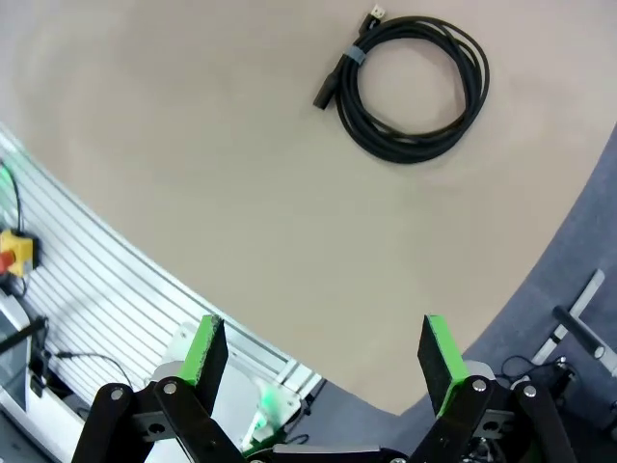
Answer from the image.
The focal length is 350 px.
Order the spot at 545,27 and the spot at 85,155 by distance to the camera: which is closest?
the spot at 545,27

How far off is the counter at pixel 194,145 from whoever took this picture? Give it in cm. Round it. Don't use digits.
thirty-three centimetres

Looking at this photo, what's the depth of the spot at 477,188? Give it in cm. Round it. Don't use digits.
thirty centimetres

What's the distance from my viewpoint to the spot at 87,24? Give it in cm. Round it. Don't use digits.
thirty-one centimetres

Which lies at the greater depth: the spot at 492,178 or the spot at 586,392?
the spot at 586,392

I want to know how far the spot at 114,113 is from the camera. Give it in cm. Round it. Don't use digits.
thirty-three centimetres

